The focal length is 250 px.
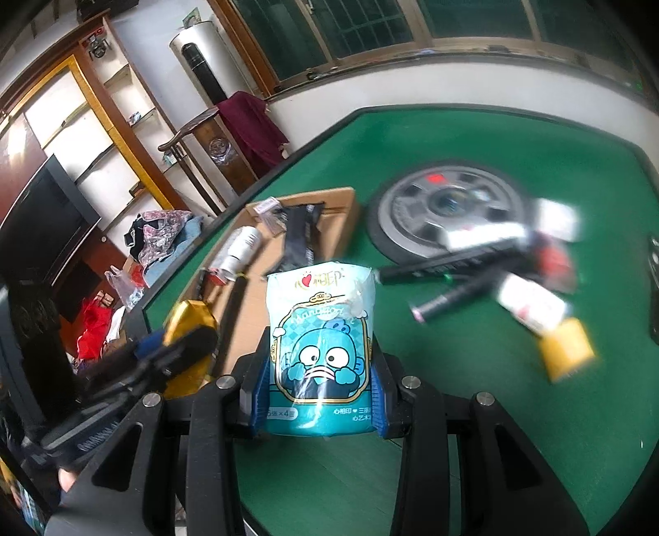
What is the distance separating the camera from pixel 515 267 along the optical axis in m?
0.161

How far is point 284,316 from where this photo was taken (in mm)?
104

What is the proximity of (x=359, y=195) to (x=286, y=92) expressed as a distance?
165.6cm

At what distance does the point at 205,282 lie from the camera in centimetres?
32.6

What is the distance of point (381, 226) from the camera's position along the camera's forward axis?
29.8cm

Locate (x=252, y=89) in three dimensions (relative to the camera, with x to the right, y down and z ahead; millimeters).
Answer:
(-494, -1385, 1532)

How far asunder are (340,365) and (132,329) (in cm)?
46.5

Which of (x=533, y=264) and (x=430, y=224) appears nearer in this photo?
(x=533, y=264)

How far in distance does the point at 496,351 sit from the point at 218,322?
296 millimetres

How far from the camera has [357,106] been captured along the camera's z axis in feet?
4.225

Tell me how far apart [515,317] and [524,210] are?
15.0 cm

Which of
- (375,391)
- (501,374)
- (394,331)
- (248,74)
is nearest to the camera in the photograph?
(375,391)

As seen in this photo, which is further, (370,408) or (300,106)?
(300,106)

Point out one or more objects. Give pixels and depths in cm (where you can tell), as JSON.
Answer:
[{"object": "yellow packet", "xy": [569, 351]}, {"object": "tray", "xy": [342, 206]}, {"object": "teal tissue pack", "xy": [319, 346], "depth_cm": 9.2}]

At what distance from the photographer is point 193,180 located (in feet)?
3.360

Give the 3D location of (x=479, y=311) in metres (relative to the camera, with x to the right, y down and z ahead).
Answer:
(0.136, 0.033, 0.181)

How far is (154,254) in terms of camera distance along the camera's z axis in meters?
1.437

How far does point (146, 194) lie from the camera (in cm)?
153.1
